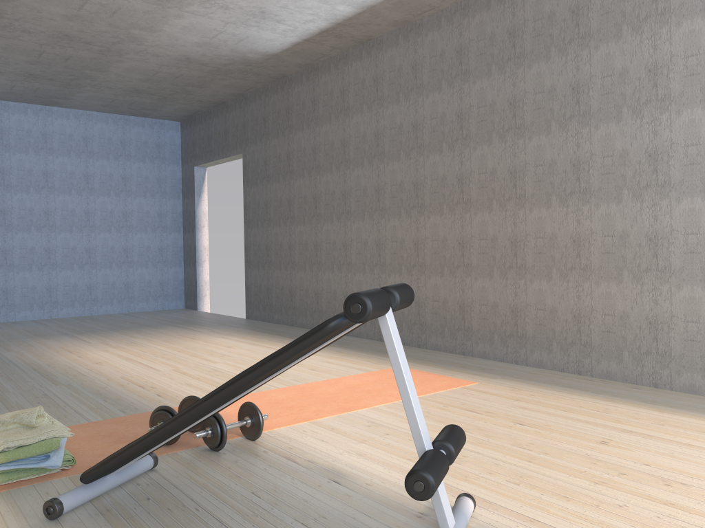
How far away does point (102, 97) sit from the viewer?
7508mm

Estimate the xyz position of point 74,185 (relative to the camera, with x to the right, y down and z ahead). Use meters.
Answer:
(-3.71, -1.05, 8.13)

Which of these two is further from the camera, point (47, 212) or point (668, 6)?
point (47, 212)

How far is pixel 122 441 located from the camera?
2.78m

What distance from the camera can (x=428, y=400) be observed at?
11.3ft

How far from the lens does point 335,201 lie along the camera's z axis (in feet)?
19.9

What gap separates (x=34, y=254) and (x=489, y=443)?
23.1 feet

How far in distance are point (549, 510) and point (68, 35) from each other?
5.38m

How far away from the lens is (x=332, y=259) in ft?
20.2

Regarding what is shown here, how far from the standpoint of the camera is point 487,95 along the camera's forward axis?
456cm

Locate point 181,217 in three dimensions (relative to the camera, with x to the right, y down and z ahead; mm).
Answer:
(-2535, -689, 9048)

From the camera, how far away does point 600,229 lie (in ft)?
12.7

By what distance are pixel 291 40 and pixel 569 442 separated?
14.2 feet

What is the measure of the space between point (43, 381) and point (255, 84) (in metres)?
4.21

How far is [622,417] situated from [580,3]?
2619 mm

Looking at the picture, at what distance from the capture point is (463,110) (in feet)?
15.6

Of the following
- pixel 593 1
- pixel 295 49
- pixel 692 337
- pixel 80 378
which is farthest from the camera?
pixel 295 49

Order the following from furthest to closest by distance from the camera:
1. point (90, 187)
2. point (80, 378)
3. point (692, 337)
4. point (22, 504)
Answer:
point (90, 187) → point (80, 378) → point (692, 337) → point (22, 504)

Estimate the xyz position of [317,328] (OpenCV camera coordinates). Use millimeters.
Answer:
(-98, 178, 1688)

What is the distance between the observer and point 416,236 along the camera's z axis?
17.0 feet

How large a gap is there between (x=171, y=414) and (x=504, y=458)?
143 cm

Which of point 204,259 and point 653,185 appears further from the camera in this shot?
point 204,259

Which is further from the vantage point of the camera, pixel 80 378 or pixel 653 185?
pixel 80 378
